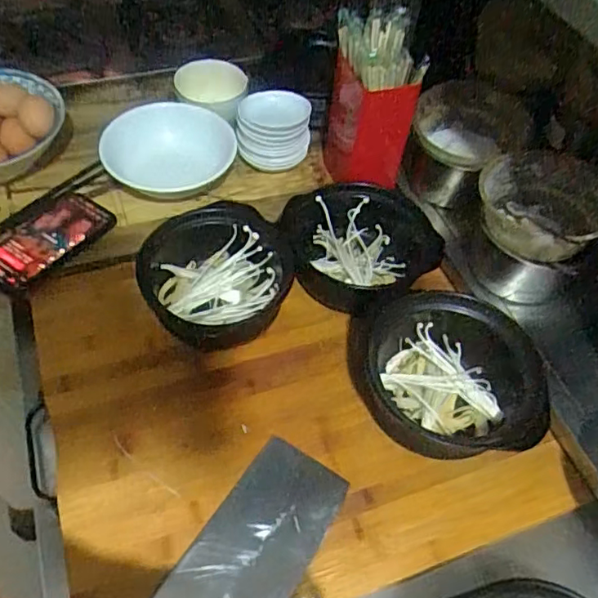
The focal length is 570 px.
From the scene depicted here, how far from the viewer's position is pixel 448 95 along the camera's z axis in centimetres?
74.5

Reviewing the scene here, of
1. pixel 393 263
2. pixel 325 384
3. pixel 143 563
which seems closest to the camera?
pixel 143 563

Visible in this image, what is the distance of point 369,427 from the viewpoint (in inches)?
23.08

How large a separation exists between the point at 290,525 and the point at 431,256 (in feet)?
1.121

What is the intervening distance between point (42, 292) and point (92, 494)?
0.254 m

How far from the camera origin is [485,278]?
0.675m

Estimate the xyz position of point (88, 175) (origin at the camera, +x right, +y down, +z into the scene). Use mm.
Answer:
(-276, -162, 746)

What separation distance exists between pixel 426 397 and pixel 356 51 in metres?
0.396

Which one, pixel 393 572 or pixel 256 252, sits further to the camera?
pixel 256 252

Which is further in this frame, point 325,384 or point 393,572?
point 325,384

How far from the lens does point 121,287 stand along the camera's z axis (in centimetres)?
67.4

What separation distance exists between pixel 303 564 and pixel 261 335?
24.8 centimetres

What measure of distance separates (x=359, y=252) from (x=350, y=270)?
0.124 feet

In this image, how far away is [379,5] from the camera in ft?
2.141

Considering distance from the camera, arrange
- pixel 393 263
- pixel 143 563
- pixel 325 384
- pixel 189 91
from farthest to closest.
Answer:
pixel 189 91 > pixel 393 263 > pixel 325 384 > pixel 143 563

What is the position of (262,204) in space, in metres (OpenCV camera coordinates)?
(-0.049, -0.128, 0.772)

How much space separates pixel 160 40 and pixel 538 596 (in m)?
0.779

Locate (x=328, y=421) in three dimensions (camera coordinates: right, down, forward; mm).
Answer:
(30, 128, 590)

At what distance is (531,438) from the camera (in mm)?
510

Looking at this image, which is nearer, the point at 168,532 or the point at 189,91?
the point at 168,532

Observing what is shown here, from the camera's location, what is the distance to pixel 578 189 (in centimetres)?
67.8

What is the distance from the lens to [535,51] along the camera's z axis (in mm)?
721

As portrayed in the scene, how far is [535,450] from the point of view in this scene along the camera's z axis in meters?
0.587
